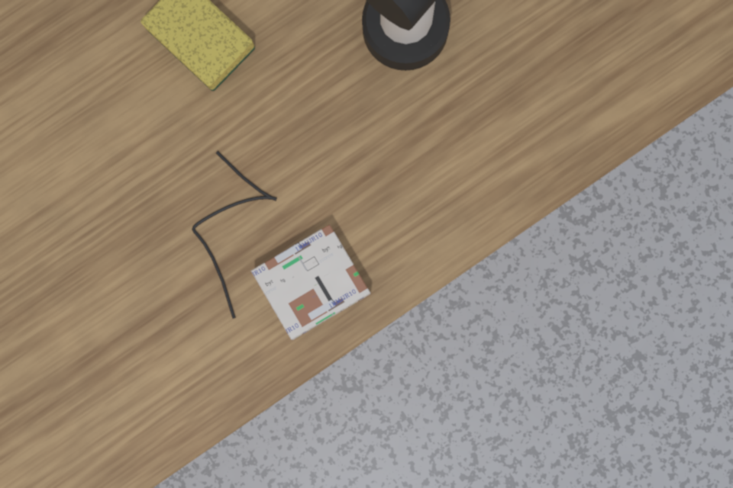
Of point column 682, row 3 and point column 406, row 26, the shallower in depth is point column 406, row 26.
As the crow flies, the sponge at column 199, row 38 to point column 440, row 46 is 8.8 inches.
The scene depth at the box at column 311, row 282 is 36.4 inches.
Relative to point column 440, row 46, point column 398, row 344 is further back by 29.3 inches.
The box at column 311, row 282 and point column 76, row 409 are 9.8 inches apart.
From the viewpoint of this photo, the sponge at column 199, row 38 is 37.4 inches away.
